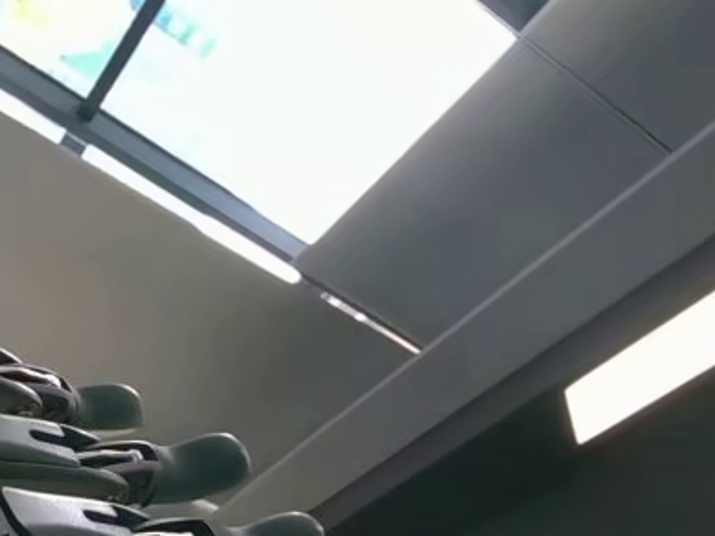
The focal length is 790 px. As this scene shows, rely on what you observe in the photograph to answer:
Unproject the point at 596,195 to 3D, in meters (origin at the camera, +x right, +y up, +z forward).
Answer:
(0.860, 0.267, 3.120)

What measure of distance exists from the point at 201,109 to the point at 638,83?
1520 mm

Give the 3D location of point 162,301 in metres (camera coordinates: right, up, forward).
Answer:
(-0.800, -0.139, 3.167)

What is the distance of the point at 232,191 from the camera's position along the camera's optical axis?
123.84 inches

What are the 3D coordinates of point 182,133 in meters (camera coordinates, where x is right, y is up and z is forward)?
(-0.671, 0.518, 2.980)

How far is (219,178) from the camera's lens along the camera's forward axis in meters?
3.108

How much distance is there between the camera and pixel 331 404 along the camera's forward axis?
3608mm

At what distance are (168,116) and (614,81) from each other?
5.152 ft

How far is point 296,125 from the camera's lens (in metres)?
3.015

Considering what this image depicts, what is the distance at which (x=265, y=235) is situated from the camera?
10.388 feet

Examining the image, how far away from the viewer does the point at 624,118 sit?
2.952 meters

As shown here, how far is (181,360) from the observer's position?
3.368 meters

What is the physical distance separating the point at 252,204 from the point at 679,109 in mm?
1554

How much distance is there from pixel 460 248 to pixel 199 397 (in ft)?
4.315

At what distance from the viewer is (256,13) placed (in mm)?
2775

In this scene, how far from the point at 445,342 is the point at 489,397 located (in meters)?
0.354

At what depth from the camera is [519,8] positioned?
9.365 feet

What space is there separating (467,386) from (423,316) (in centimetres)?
39.4
